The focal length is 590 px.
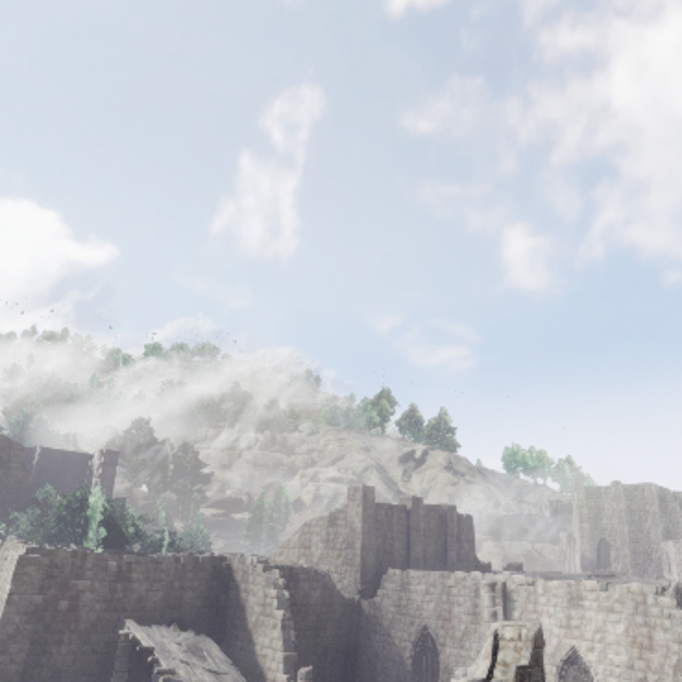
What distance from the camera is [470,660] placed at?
29395 millimetres

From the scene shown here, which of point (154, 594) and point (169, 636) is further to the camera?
point (154, 594)

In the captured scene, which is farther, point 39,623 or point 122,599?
point 122,599

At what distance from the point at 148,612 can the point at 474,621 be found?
52.6 ft

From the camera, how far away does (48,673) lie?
23635 mm

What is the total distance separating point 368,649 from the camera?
3398 centimetres

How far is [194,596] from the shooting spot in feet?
94.3

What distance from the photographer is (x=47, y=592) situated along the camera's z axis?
79.5 feet

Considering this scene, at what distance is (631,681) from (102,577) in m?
22.9

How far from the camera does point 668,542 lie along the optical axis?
7355 centimetres

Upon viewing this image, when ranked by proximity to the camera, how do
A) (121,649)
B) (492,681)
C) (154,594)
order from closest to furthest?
(492,681)
(121,649)
(154,594)

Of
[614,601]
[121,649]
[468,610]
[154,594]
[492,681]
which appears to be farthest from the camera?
[468,610]

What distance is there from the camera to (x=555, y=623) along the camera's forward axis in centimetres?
2698

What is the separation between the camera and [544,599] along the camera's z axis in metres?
27.7

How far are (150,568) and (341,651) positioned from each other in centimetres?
1345

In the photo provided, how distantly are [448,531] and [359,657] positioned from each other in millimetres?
12281

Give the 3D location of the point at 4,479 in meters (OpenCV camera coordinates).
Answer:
(-24.85, 10.48, 43.39)

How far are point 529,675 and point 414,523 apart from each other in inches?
1132

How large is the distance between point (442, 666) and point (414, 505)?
12.1 meters

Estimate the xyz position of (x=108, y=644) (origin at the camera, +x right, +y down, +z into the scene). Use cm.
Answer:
(-1017, 1338, 2547)

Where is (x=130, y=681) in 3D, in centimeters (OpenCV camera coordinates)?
(-933, 1519, 2577)

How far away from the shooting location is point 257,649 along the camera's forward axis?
87.4 ft

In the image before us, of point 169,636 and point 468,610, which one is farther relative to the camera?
point 468,610
